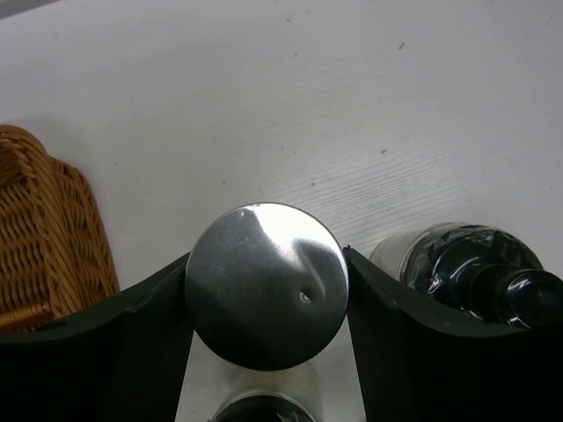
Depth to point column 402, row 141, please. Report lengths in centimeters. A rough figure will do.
27 cm.

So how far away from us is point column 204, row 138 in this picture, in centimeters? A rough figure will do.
Close to 28 cm.

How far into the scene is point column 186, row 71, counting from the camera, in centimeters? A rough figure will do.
I'd say 29 cm.

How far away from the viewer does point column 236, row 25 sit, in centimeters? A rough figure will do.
Estimated at 29 cm.

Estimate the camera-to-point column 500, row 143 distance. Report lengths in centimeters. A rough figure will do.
Around 27 cm.

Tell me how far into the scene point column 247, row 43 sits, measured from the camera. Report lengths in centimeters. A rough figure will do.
29 cm from the camera.

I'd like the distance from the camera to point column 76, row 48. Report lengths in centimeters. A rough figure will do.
The camera is 30 cm from point column 76, row 48.

